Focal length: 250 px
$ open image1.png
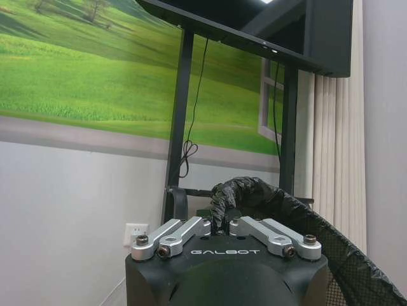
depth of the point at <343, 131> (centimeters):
120.4
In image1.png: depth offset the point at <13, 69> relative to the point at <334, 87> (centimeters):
-35.5
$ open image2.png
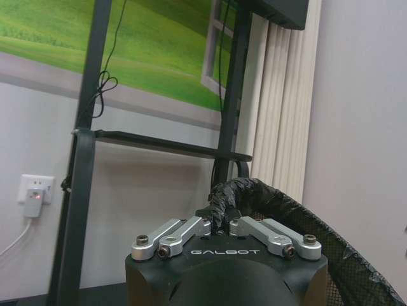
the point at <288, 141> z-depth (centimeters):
112.5
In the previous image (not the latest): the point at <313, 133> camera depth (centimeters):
114.3
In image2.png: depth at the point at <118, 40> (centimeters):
86.9
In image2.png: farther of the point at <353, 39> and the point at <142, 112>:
point at <353, 39>
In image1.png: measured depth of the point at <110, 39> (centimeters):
98.1
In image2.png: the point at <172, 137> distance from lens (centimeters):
99.1
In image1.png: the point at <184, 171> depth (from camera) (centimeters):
105.0
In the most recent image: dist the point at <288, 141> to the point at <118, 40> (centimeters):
79.7
